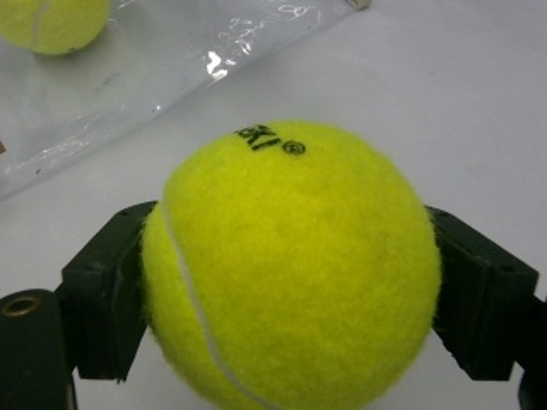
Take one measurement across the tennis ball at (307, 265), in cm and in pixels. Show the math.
True size ≈ 5.7 cm
Opposite edges: (144, 265), (438, 265)
Apparent size = 438 - 144 = 294 px
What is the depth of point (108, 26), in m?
0.23
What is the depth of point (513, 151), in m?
0.18
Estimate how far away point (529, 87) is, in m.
0.20
